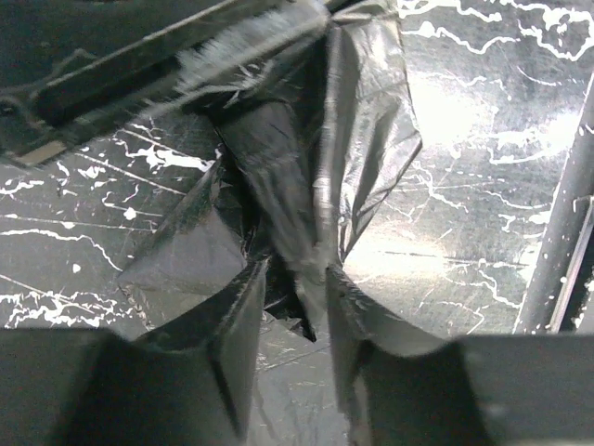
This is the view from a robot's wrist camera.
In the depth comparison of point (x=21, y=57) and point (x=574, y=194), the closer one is point (x=21, y=57).
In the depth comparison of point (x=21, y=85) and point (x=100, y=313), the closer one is point (x=21, y=85).
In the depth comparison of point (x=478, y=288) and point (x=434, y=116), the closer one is point (x=434, y=116).
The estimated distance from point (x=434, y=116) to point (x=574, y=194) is eleven centimetres.
